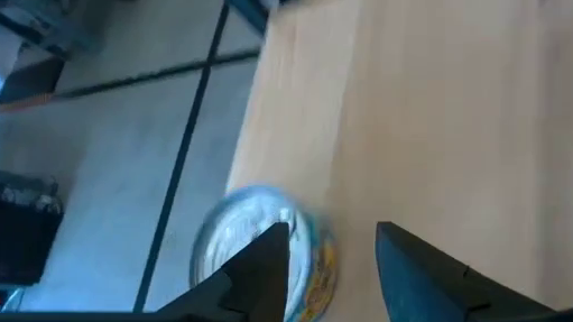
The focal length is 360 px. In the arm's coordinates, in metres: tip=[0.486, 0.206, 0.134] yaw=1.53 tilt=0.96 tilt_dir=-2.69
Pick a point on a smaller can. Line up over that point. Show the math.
Smaller can: pixel (258, 207)
Spot straight below the gripper: (427, 282)
Error right in the picture ≈ -0.076 m
Error up in the picture ≈ 0.043 m
Picture right, in the arm's axes = (cos(yaw), sin(yaw)) = (cos(1.53), sin(1.53)) = (0.041, 0.999)
Picture up, in the arm's axes = (-sin(yaw), cos(yaw)) = (-0.999, 0.041)
Move = error right × picture right + error up × picture up = -0.076 × (0.041, 0.999) + 0.043 × (-0.999, 0.041) = (-0.046, -0.074) m
Goal = tip + move = (0.486, 0.206) + (-0.046, -0.074) = (0.440, 0.132) m
Distance to move = √((-0.046)² + (-0.074)²) = 0.087 m
Lined up already (within 0.02 m)? 0.087 ≥ 0.02, so no
